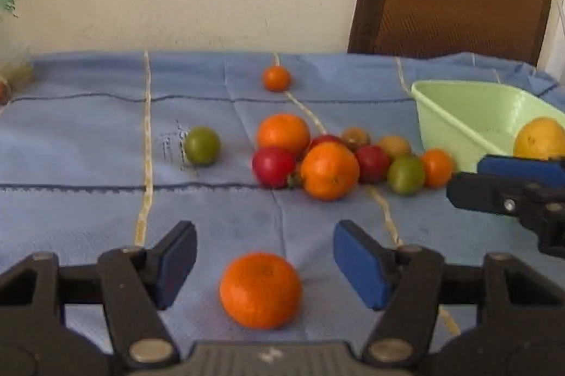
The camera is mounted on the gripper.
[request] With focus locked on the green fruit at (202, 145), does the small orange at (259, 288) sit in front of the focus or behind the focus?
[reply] In front of the focus
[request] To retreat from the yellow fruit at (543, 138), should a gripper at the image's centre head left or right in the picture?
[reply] Left
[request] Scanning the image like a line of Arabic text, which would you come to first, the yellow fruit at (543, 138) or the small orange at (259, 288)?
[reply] The yellow fruit
